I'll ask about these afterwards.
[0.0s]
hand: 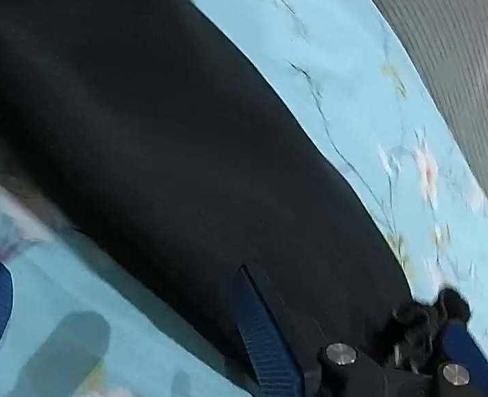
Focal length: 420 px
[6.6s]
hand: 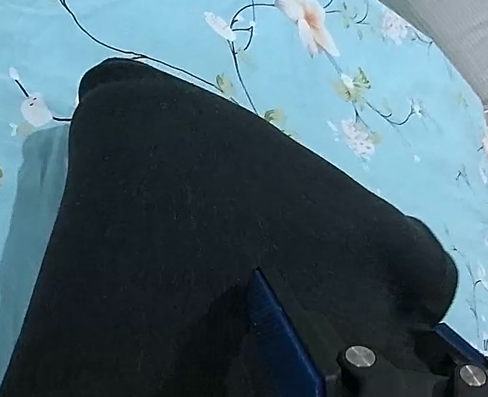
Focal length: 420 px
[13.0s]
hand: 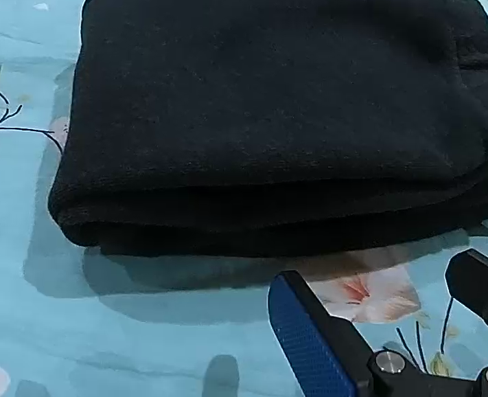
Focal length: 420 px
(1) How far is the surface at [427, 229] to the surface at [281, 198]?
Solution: about 3.7 inches
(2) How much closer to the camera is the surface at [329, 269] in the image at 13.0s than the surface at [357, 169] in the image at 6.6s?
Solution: 8.1 inches
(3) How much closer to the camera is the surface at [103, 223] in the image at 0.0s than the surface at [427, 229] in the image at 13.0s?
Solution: 2.3 inches
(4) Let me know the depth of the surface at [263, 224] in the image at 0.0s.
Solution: about 7.4 inches
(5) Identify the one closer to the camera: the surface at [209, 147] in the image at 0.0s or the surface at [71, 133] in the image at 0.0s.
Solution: the surface at [71, 133] in the image at 0.0s
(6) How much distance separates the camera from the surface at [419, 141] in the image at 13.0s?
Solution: about 6.6 inches
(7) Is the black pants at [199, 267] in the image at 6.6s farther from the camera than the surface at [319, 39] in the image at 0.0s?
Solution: no
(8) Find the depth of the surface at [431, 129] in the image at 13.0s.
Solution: about 6.9 inches
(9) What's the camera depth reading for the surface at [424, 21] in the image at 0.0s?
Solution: about 22.8 inches
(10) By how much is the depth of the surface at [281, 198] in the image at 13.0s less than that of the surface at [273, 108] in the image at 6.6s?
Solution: 7.1 inches
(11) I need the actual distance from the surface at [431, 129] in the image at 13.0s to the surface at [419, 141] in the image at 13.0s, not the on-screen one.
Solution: about 0.6 inches
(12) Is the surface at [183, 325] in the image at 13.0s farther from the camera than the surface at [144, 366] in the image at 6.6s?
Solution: yes
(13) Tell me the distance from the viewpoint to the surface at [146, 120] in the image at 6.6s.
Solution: about 5.8 inches
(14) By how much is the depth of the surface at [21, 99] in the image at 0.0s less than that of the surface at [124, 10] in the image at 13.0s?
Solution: 2.6 inches
